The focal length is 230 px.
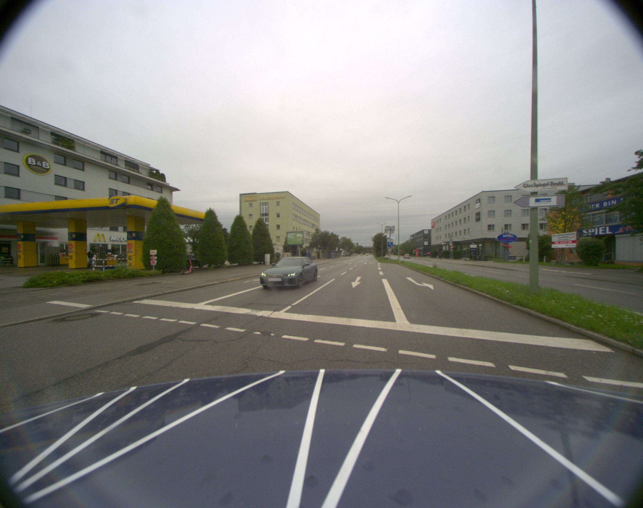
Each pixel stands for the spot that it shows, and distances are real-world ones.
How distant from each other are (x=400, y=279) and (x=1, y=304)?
16.7 meters

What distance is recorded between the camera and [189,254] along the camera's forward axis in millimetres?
17217

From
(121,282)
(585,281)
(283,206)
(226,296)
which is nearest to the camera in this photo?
(226,296)

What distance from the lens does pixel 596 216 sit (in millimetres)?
28093

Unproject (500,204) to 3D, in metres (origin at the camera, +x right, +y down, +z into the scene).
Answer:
(39.19, -11.42, 49.79)

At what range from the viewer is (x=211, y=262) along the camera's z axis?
20.1 metres

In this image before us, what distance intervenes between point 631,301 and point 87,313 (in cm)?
1812

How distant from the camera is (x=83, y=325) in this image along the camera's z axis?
570 cm

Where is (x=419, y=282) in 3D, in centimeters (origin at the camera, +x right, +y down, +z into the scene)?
(526, 144, 1235)

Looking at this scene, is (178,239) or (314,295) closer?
(314,295)

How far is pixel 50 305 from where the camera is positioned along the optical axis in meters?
7.51

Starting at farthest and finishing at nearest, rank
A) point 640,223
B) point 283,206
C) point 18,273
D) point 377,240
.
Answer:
point 377,240
point 283,206
point 18,273
point 640,223

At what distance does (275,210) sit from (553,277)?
5876cm

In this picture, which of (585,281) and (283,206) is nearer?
(585,281)

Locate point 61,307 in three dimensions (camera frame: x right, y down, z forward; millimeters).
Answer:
(-8478, 1644, 7339)

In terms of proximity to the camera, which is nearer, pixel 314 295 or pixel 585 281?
pixel 314 295

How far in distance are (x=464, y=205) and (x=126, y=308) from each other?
71796mm

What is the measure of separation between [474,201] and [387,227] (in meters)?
30.8

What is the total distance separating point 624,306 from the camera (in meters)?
7.18

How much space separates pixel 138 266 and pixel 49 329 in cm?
1703

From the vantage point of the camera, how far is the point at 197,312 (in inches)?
269

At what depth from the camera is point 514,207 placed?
6541 millimetres

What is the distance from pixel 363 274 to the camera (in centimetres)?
1772
